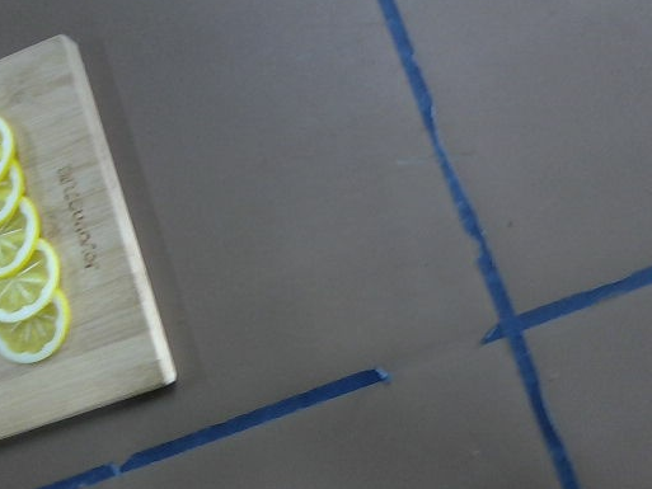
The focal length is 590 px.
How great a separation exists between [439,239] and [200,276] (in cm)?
15.6

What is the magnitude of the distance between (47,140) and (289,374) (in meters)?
0.221

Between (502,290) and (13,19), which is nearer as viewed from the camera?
(502,290)

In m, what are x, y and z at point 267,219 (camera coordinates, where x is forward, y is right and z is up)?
(0.382, -0.038, 0.017)

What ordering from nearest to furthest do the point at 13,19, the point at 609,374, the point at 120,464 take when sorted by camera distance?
the point at 609,374 → the point at 120,464 → the point at 13,19

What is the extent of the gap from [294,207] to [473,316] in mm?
132

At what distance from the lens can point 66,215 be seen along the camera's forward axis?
0.378 metres

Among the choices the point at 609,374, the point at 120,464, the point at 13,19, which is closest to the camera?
the point at 609,374

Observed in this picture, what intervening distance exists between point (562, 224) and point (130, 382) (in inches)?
11.26

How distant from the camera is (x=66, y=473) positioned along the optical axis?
384mm

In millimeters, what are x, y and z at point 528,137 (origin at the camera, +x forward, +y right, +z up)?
(369, 123, 65)

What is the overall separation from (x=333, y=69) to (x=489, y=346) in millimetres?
201

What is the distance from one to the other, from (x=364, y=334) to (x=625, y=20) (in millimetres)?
248

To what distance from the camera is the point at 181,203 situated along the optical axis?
38.8 cm

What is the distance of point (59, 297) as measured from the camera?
371 millimetres

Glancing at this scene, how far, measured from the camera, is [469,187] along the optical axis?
37.0 cm

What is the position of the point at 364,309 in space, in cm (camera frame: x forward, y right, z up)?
(37.2, 2.4, -4.1)

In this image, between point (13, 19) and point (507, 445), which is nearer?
point (507, 445)

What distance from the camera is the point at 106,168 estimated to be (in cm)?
38.0

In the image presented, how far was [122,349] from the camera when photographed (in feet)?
1.210

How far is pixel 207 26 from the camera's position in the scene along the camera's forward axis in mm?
394

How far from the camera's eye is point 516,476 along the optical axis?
0.357 meters
